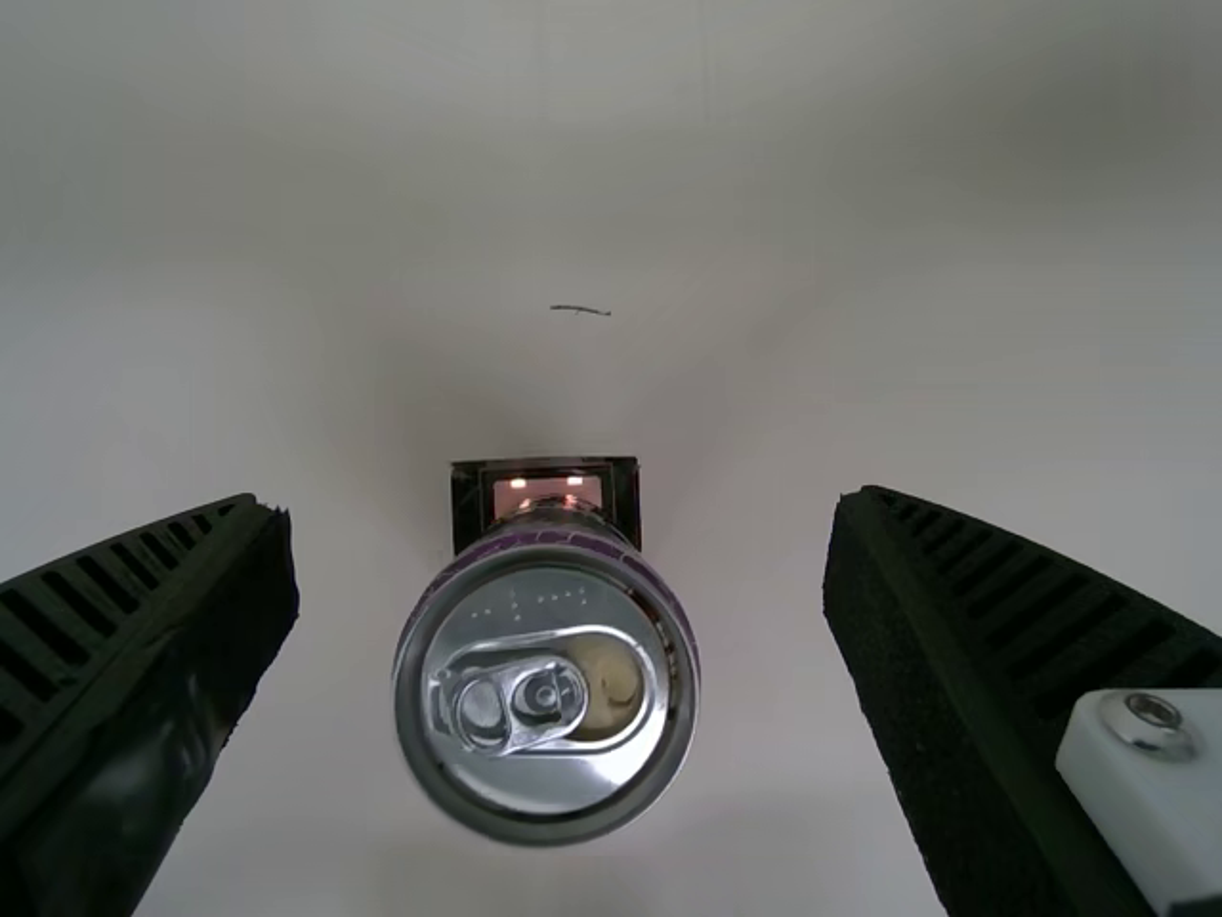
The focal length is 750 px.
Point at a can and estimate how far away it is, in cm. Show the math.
Pixel: (548, 660)
Endpoints: (429, 796), (662, 581)
Size in pixels = √((662 - 429)² + (796 - 581)²) = 317 px
Actual size ≈ 5.7 cm
Distance from the camera = focal length · actual size / size in pixels = 750 · 5.7 / 317 = 13.5 cm
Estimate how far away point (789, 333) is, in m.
0.289
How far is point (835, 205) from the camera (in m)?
0.290
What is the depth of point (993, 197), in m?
0.295
